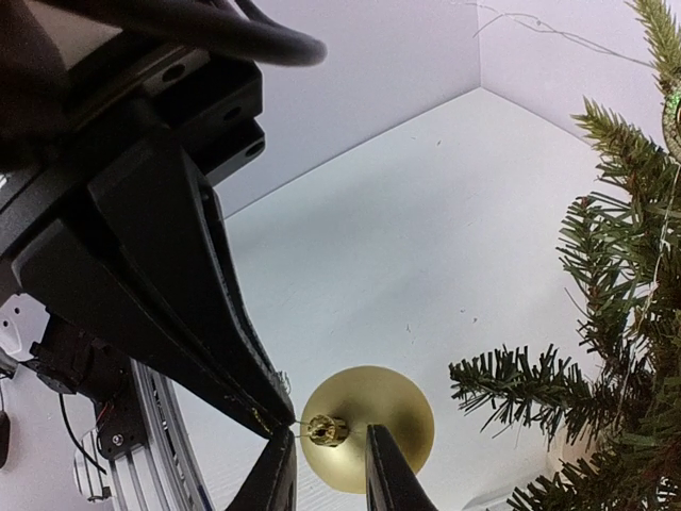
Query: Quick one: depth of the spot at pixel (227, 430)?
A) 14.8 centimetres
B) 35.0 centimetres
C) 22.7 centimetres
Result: B
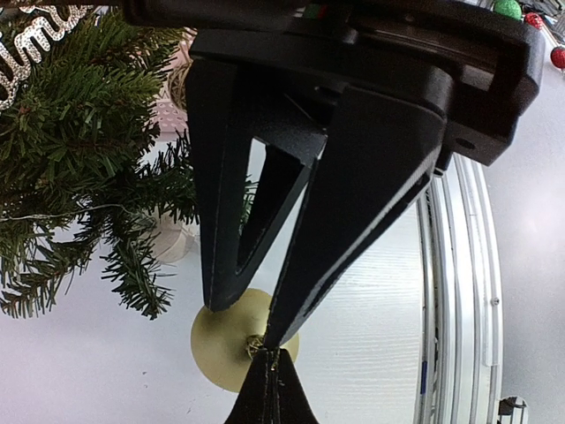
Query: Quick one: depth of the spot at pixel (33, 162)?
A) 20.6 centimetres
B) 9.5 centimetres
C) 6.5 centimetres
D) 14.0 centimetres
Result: B
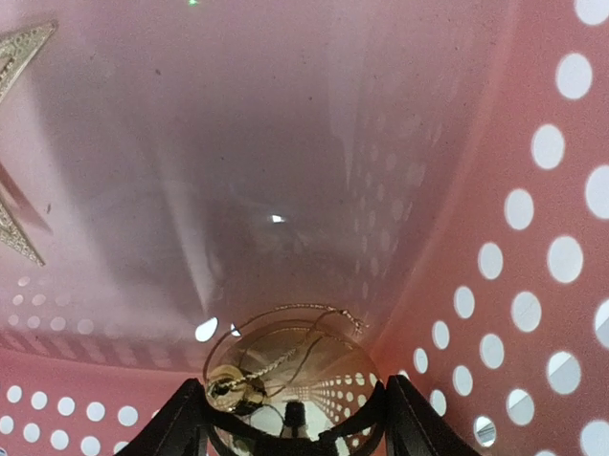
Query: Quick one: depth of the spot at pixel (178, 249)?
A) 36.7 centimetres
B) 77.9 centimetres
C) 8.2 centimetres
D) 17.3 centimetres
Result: C
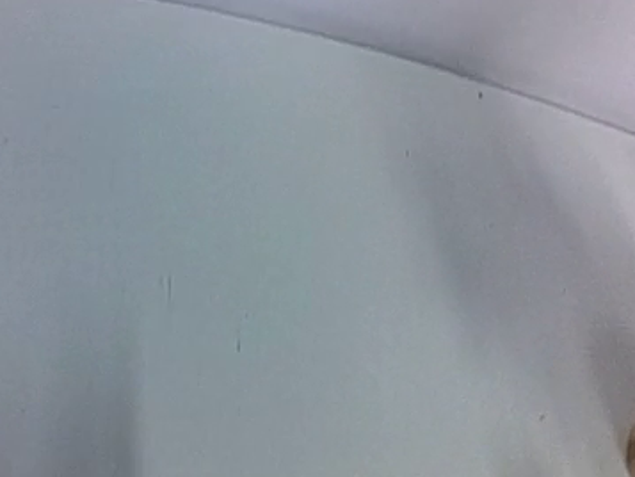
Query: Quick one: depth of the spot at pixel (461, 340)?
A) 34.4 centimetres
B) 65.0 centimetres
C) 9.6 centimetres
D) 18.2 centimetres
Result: A
